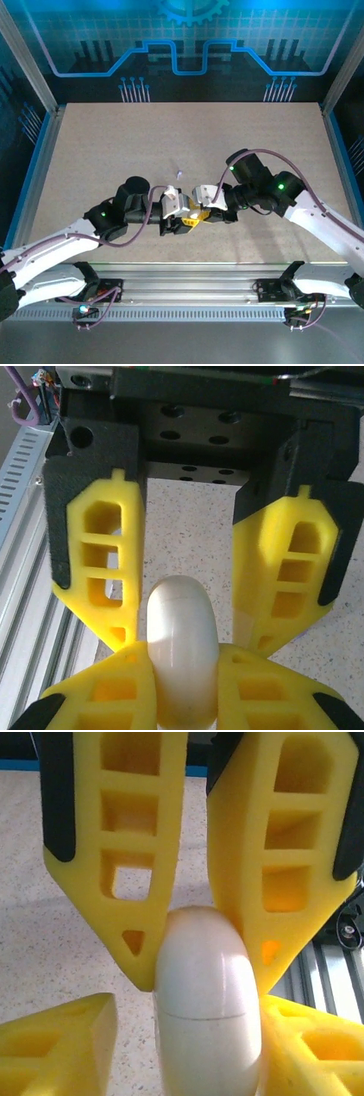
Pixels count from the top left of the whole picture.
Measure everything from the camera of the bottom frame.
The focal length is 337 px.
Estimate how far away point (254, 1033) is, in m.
0.062
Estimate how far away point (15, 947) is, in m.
0.364
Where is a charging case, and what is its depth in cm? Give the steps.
Pixel: (208, 1001)
Edge pixels: (154, 1001), (258, 1001)
Size in pixels = 258 - 154 = 104 px
Physical size ≈ 2.0 cm
Distance from the camera = focal length × physical size / size in pixels = 337 × 2.0 / 104 = 6.5 cm
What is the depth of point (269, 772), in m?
0.061
